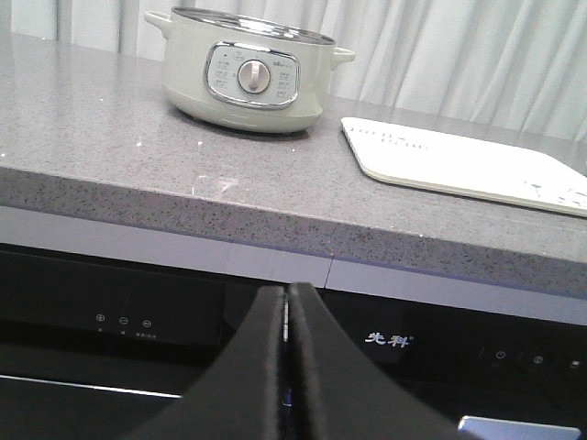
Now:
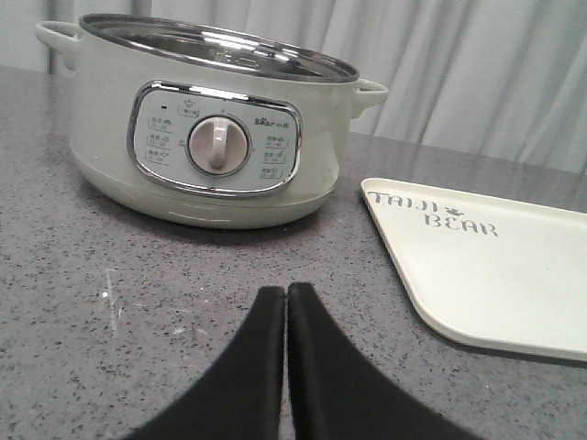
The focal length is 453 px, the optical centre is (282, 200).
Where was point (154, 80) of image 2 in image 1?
[219, 40]
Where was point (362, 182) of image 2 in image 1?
[342, 119]
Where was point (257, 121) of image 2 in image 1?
[274, 63]
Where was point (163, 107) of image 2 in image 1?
[225, 55]
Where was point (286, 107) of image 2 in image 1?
[291, 56]
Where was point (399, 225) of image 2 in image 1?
[363, 141]
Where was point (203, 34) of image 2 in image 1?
[239, 21]
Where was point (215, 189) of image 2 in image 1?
[251, 102]
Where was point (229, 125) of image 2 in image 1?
[260, 65]
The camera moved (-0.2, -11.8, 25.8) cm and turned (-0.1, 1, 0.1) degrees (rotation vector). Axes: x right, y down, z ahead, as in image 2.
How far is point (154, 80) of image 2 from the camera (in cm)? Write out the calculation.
In image 1: (219, 40)
Lens distortion: small
Corrected for the turn = (219, 40) rotated by (0.1, -1, -0.1) degrees = (211, 39)
Parallax in x = 211 − 154 = 57 px
Pixels from centre = 211 − 282 = -71 px
Depth = (focal length × move right − pixels from centre × move ahead) / parallax = (453 × (-0.2) − (-71) × 25.8) / 57 = (-90.6 − (-1831.8)) / 57 = 1741.2 / 57 = 30.5 cm
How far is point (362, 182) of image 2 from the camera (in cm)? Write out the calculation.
In image 1: (342, 119)
Lens distortion: small
Corrected for the turn = (342, 119) rotated by (0.1, -1, -0.1) degrees = (334, 118)
Parallax in y = 118 − 182 = -64 px
Pixels from centre = 118 − 200 = -82 px
Depth = (focal length × move down − pixels from centre × move ahead) / parallax = (453 × (-11.8) − (-82) × 25.8) / (-64) = (-5345.4 − (-2115.6)) / (-64) = -3229.8 / (-64) = 50.5 cm
